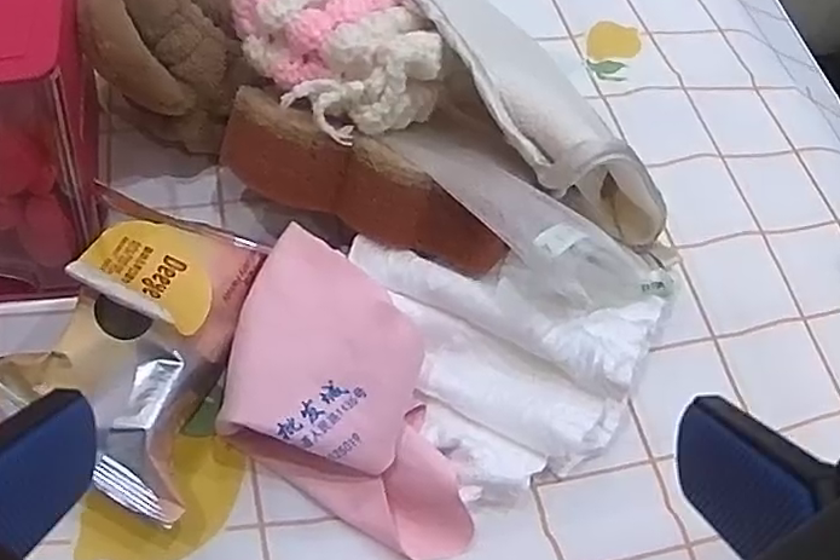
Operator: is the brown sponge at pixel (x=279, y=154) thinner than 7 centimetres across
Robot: Yes
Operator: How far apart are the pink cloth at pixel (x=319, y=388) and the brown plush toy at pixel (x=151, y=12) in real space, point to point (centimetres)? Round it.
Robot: 17
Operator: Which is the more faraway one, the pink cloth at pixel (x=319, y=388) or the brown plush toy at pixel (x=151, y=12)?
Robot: brown plush toy
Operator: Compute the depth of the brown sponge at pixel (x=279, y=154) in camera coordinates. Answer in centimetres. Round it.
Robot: 34
